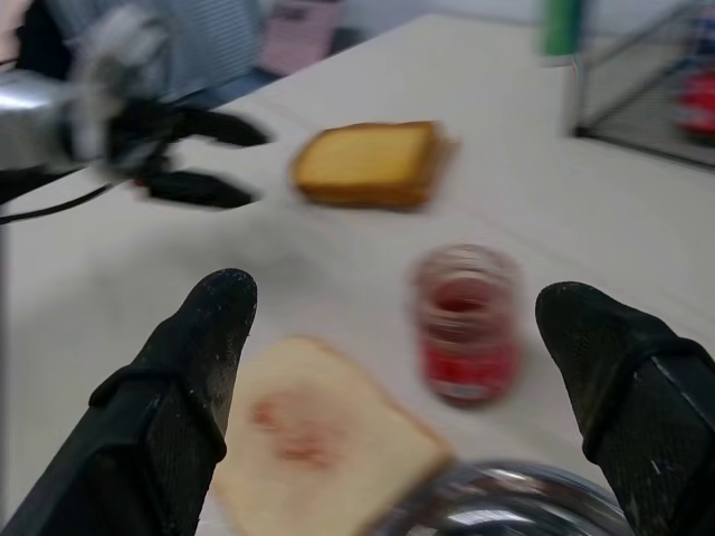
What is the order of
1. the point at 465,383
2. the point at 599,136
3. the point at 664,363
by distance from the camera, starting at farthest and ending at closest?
the point at 599,136 > the point at 465,383 > the point at 664,363

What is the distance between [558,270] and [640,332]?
0.258m

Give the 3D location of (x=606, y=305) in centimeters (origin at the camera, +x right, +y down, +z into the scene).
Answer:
(4.7, 0.6, 8.2)

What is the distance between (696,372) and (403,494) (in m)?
0.183

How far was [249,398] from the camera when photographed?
0.897ft

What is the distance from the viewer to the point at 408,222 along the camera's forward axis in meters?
0.382

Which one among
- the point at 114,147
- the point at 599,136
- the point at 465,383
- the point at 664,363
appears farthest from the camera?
the point at 599,136

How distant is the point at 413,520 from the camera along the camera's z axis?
0.652ft

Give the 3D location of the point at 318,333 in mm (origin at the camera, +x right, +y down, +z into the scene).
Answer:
(-25, 44, 311)

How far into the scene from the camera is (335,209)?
416 millimetres

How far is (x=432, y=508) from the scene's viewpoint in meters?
0.201

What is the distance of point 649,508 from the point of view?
0.214 feet

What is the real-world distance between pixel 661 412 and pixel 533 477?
15.8cm

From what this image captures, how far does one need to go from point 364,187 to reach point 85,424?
1.129ft

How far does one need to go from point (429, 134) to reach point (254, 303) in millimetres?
364

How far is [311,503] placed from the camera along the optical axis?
223mm

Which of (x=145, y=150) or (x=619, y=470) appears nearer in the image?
(x=619, y=470)

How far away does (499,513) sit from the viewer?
20.1 cm

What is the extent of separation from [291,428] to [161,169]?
0.640 ft

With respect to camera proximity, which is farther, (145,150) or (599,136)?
(599,136)

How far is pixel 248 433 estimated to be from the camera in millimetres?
256

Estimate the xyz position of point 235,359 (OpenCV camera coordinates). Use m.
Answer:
(-0.024, 0.018, 0.090)

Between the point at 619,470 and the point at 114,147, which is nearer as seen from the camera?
the point at 619,470
